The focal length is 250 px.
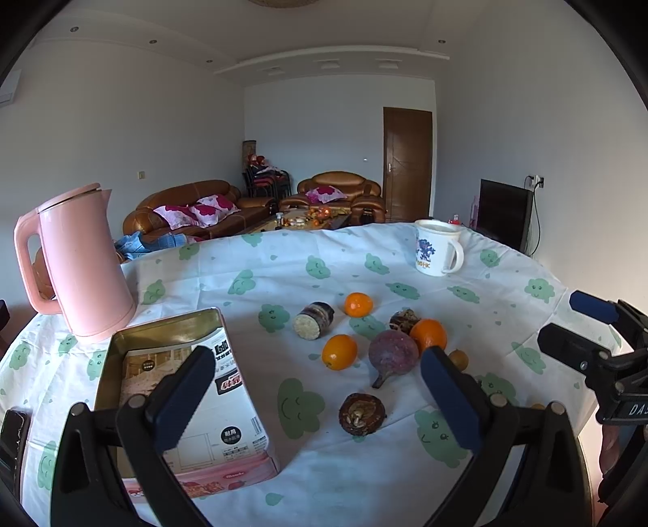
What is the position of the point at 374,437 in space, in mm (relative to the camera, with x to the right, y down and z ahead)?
(49, 136, 175)

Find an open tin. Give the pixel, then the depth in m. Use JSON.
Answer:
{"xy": [170, 328], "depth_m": 0.264}

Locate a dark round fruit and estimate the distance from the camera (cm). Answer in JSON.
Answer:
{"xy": [361, 414], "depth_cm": 17.5}

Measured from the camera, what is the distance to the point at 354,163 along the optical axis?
3978 millimetres

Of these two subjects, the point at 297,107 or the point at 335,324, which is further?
the point at 297,107

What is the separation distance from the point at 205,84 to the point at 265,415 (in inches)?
172.18

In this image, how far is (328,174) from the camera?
3852 mm

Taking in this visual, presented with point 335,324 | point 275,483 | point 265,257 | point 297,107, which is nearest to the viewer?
point 275,483

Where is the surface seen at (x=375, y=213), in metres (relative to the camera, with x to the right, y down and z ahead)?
(0.809, -0.882, 3.301)

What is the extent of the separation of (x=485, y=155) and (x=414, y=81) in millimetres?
2595

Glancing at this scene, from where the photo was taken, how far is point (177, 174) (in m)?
2.731

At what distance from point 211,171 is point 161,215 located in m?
1.629

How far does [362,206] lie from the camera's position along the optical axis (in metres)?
3.325

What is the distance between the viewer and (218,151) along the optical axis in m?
3.473

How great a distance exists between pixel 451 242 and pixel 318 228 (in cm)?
164.2

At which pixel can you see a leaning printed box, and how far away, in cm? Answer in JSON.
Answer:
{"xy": [227, 410], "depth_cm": 19.9}

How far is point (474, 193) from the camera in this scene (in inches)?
86.69

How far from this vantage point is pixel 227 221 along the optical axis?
2636mm

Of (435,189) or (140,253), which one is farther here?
(435,189)

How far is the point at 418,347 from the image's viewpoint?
0.812 ft
